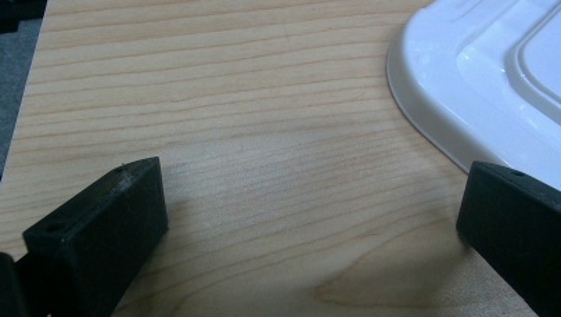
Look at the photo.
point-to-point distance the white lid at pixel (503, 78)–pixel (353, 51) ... 5.8 cm
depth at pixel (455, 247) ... 9.5 cm
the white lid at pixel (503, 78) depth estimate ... 11.3 cm
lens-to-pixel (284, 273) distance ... 9.2 cm
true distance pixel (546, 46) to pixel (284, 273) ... 13.0 cm
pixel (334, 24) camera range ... 13.6 cm
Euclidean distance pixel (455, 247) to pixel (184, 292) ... 8.6 cm
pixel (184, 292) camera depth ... 9.0 cm
